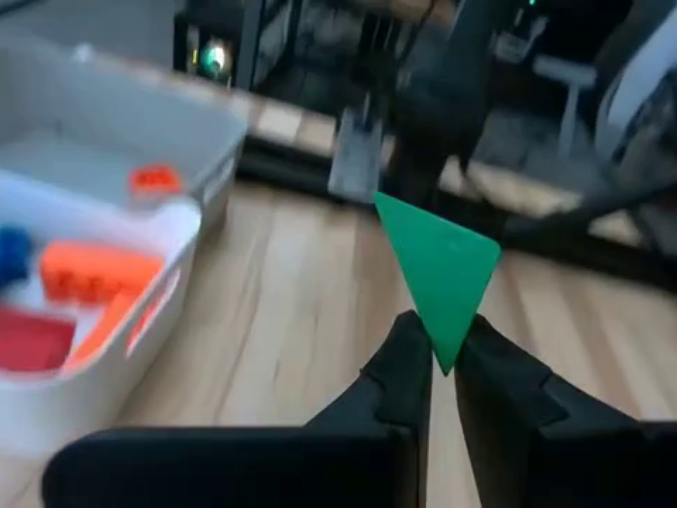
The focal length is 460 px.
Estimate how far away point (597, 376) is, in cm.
40.4
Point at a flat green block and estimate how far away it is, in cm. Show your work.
Position in the image: (437, 275)
Opposite edges: (408, 284), (500, 247)
Apparent size = √((500 − 408)² + (284 − 247)²) = 99 px
Physical size ≈ 2.0 cm
Depth = focal length × physical size ÷ apparent size = 460 × 2.0 ÷ 99 = 9.3 cm
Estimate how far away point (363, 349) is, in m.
0.34
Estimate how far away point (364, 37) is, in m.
2.79
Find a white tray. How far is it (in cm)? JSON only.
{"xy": [112, 284], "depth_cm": 27.8}
